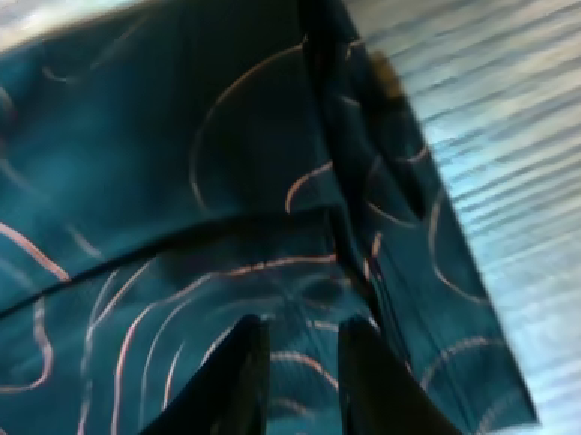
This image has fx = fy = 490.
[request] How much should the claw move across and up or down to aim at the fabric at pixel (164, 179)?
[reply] 3.3cm to the left, 1.8cm up.
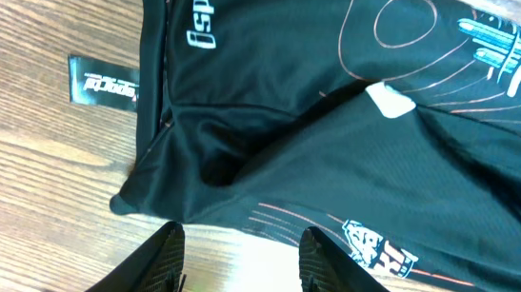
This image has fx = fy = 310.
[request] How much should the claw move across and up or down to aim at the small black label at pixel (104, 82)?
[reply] 8.6cm to the left, 1.5cm up.
